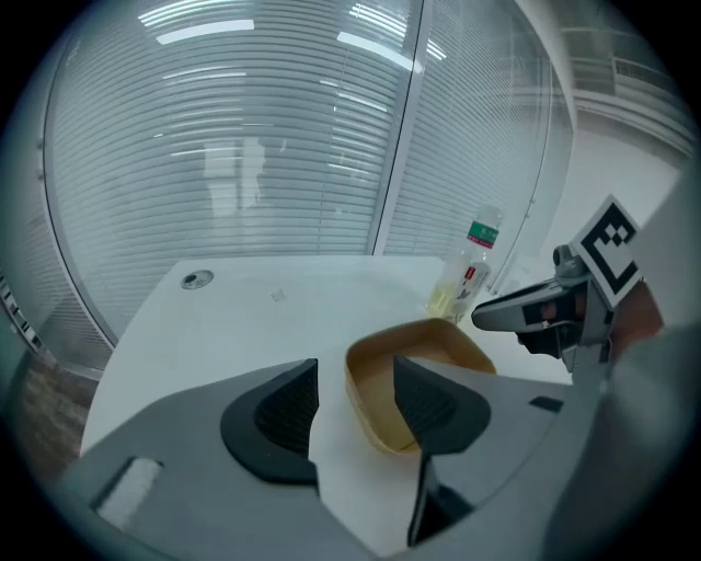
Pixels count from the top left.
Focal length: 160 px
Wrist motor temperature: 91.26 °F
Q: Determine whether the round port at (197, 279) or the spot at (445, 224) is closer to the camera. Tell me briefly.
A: The round port at (197, 279), it seems.
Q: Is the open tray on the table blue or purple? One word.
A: Tan
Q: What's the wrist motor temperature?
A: 91.26 °F
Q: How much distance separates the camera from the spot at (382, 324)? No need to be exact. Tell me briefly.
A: Around 26 cm.
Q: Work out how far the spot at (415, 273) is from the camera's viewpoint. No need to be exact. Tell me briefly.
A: 44 cm.
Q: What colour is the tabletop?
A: White
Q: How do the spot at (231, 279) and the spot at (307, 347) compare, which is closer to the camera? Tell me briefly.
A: Closer: the spot at (307, 347)
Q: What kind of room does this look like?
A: An office-like room with blinds
